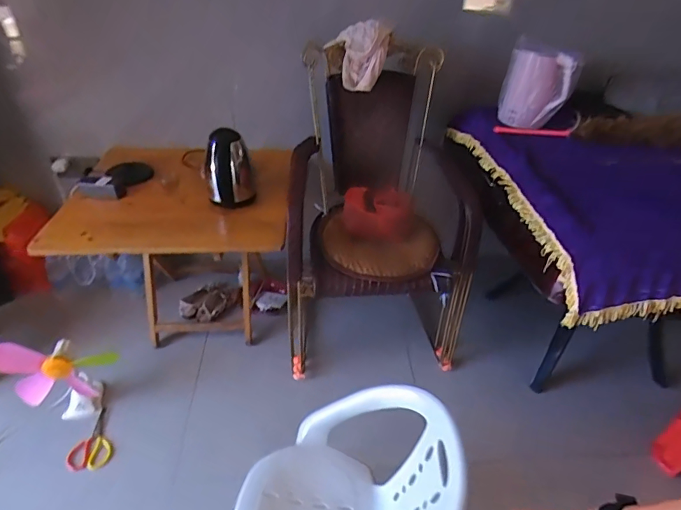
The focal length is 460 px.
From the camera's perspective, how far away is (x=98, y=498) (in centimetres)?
125.4

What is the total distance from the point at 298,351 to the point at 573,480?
0.935 meters

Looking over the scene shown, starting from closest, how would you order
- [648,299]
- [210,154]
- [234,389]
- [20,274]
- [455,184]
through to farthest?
[648,299], [455,184], [210,154], [234,389], [20,274]

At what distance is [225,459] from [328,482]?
57.9 centimetres

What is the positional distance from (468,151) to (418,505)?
3.357 feet

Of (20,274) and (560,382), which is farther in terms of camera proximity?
(20,274)

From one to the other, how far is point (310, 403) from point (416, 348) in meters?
0.428

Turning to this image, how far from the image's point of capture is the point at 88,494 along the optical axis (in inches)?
49.26

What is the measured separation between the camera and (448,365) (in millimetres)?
1615

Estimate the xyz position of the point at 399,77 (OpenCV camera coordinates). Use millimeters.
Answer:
(184, -546, 1424)

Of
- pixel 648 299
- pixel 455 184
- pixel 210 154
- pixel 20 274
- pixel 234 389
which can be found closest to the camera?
pixel 648 299

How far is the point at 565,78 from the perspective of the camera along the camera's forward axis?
4.364 ft

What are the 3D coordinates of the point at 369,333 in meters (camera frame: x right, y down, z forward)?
(0.105, 0.284, 1.647)

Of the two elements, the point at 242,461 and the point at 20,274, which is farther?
the point at 20,274

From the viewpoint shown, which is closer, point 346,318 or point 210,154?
point 210,154

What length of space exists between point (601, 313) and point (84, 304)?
1.875 meters

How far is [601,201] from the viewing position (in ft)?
4.101

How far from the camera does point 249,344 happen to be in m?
1.706

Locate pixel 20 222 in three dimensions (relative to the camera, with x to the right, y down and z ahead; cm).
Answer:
(-120.4, -12.1, 178.2)

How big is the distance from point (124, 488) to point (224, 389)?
1.372ft

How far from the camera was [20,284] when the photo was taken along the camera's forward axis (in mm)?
1799

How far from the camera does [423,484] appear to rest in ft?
2.831

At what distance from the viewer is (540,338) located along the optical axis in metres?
1.544
